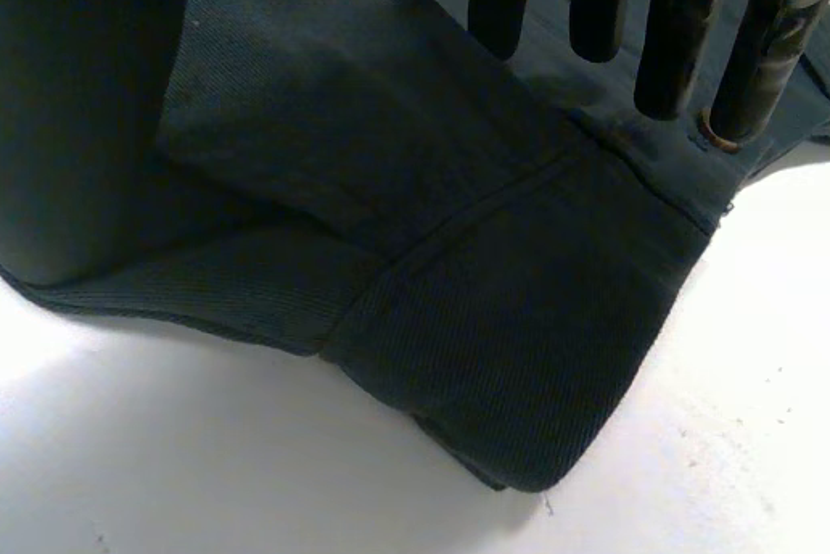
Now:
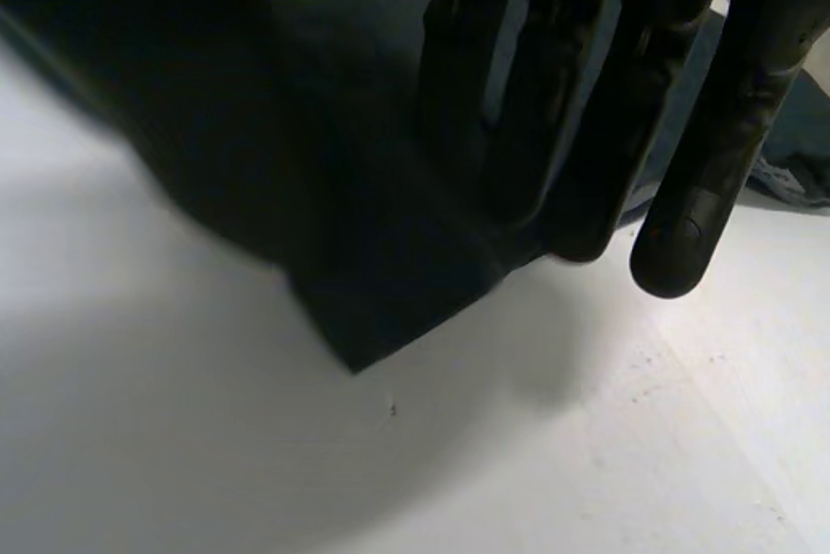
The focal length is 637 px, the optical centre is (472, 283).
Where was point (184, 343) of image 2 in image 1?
[317, 494]
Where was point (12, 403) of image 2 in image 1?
out of view
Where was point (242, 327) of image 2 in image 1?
[371, 456]
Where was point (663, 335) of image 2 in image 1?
[785, 336]
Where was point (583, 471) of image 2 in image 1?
[756, 523]
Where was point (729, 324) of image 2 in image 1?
out of view
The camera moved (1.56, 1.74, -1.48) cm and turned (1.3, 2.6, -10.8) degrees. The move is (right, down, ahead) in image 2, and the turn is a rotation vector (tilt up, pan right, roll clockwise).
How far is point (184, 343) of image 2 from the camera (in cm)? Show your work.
In image 1: (317, 494)
Lens distortion: small
Corrected for the turn = (317, 494) rotated by (-1.3, -2.6, 10.8) degrees = (246, 477)
Disparity in y = 477 - 343 = 134 px
Pixels from centre = 477 - 283 = 194 px
Depth = (focal length * move down - pixels from centre * move ahead) / disparity = (637 * 1.74 - 194 * (-1.48)) / 134 = (1108.38 - (-287.12)) / 134 = 1395.5 / 134 = 10.4 cm
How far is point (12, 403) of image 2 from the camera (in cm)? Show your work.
In image 1: out of view, so can't triangulate
Estimated depth ~ 8.7 cm
